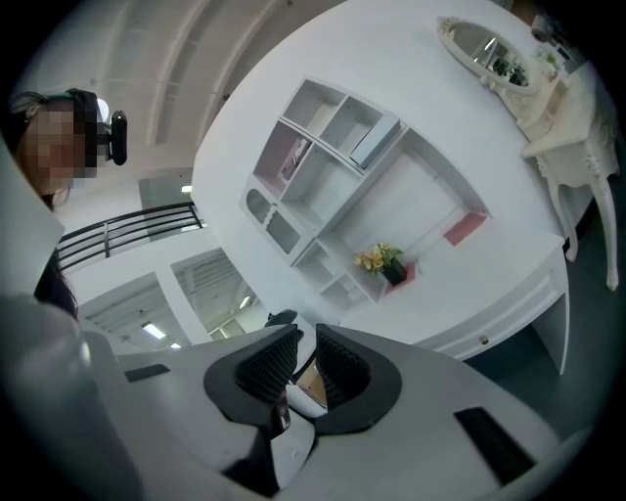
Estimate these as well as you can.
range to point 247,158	130.8 cm.
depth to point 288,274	152.1 cm.
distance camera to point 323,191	101.1 cm.
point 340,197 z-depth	96.0 cm.
